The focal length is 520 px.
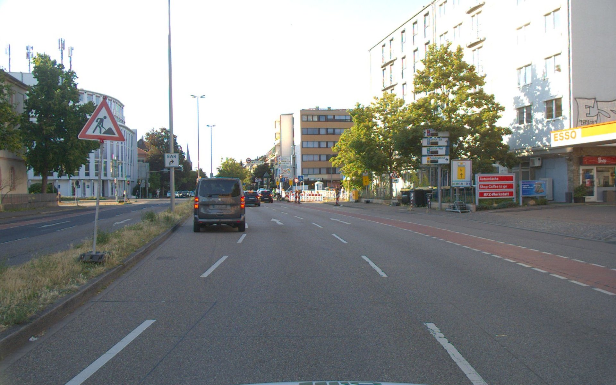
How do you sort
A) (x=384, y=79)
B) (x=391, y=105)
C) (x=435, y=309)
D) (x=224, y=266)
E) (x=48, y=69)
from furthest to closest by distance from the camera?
(x=384, y=79) → (x=48, y=69) → (x=391, y=105) → (x=224, y=266) → (x=435, y=309)

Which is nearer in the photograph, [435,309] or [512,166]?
[435,309]

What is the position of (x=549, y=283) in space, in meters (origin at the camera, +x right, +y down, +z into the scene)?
(3.84, 1.46, 8.41)

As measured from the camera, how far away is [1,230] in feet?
74.2

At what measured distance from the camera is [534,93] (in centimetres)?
3624

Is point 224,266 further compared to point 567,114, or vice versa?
point 567,114

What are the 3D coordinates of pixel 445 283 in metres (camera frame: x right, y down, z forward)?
(2.16, 1.46, 8.45)

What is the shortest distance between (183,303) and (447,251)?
7666mm

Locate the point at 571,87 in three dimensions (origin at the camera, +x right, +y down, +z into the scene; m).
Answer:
(16.38, -6.14, 32.78)

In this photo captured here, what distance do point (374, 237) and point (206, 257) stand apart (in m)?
6.38

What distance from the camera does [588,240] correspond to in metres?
16.1

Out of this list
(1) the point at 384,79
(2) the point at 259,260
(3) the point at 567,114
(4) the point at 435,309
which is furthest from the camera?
(1) the point at 384,79

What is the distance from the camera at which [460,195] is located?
120ft

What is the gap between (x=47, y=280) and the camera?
736 centimetres

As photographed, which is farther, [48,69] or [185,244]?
[48,69]

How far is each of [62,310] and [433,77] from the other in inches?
1353

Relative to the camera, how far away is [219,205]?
17828 mm

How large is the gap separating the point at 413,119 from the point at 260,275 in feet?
90.1

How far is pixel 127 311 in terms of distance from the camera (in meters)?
6.55

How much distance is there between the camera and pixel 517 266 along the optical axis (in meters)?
10.3

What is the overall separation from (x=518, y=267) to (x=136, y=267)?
737 cm

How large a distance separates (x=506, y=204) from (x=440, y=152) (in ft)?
17.7

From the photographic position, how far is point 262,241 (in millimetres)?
15082
